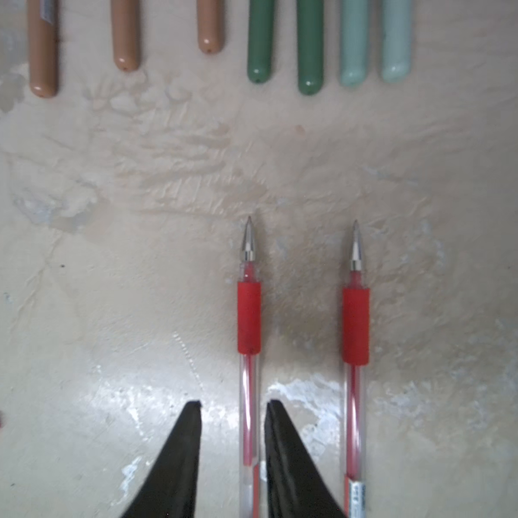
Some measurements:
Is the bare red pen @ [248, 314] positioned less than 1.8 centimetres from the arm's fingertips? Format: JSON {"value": false}
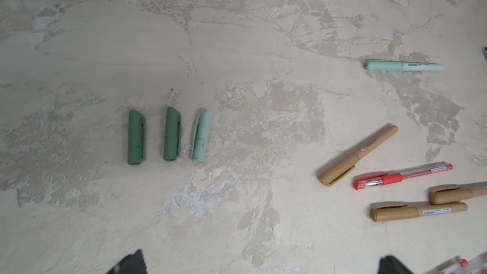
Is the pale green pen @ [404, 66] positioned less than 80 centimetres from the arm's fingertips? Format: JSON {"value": true}
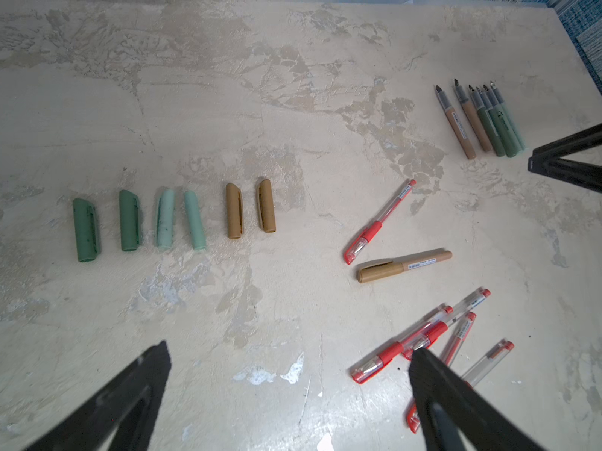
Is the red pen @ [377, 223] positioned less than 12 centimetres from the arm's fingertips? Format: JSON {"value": false}
